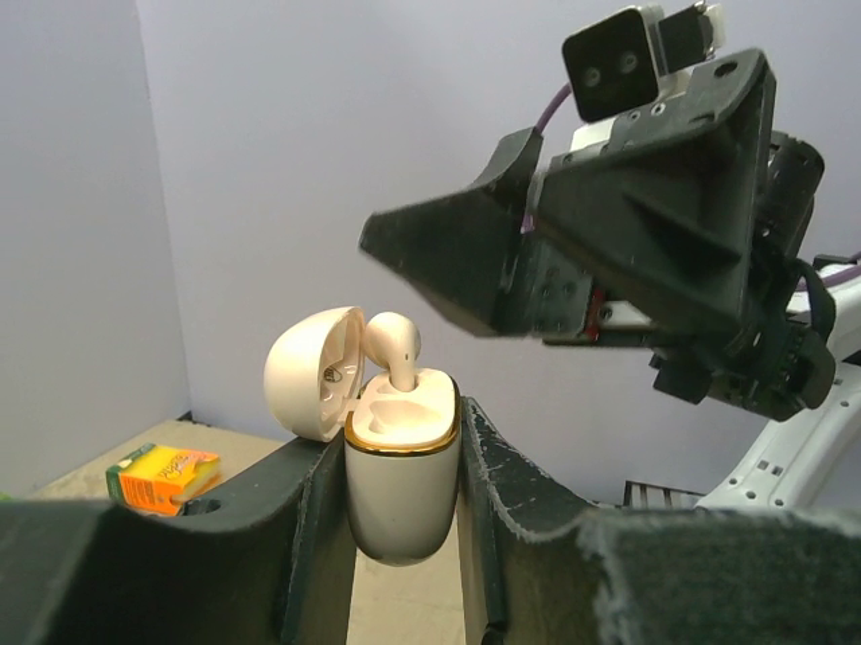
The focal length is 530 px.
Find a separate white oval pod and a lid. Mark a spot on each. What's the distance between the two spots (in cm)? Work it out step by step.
Separate white oval pod: at (401, 436), depth ≈ 10.9 cm
Lid: at (315, 363), depth ≈ 10.5 cm
Gap across the image ≈ 2.3 cm
Depth gap = 10.9 − 10.5 = 0.4 cm
Total distance = √(gap across the image² + depth gap²) = √(2.3² + 0.4²) = 2.3 cm
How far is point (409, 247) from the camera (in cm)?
18.6
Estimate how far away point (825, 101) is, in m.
0.542
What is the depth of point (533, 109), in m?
0.621
